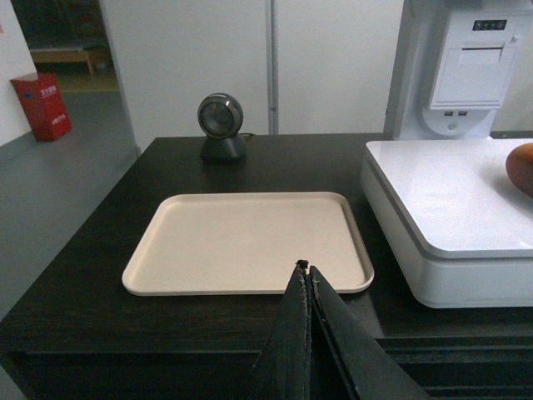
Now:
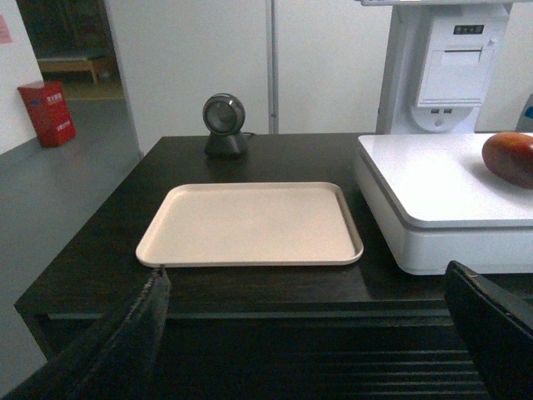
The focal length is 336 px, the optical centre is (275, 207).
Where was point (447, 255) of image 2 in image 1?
[472, 288]
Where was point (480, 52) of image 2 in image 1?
[501, 49]
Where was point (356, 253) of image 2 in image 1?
[366, 279]
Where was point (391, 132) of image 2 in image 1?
[401, 137]
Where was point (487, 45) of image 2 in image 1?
[509, 42]
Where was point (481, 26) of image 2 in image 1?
[504, 21]
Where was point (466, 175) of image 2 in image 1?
[488, 190]
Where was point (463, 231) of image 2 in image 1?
[489, 261]
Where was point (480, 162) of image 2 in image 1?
[502, 175]
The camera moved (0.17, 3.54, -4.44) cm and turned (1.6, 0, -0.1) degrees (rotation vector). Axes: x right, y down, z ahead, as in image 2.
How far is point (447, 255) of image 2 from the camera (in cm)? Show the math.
Same point in image 1: (472, 288)
Lens distortion: small
Corrected for the turn = (472, 288) rotated by (-1.6, 0, 0.1) degrees = (473, 298)
Parallax in y = 298 - 255 = 43 px
Pixels from centre = 298 - 207 = 91 px
Depth = (focal length × move down - pixels from centre × move ahead) / parallax = (336 × 3.54 - 91 × (-4.44)) / 43 = (1189.44 - (-404.04)) / 43 = 1593.48 / 43 = 37.1 cm
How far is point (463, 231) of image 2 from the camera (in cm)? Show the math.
Same point in image 1: (489, 261)
Lens distortion: small
Corrected for the turn = (489, 261) rotated by (-1.6, 0, 0.1) degrees = (490, 271)
Parallax in y = 271 - 231 = 40 px
Pixels from centre = 271 - 207 = 64 px
Depth = (focal length × move down - pixels from centre × move ahead) / parallax = (336 × 3.54 - 64 × (-4.44)) / 40 = (1189.44 - (-284.16)) / 40 = 1473.6 / 40 = 36.8 cm
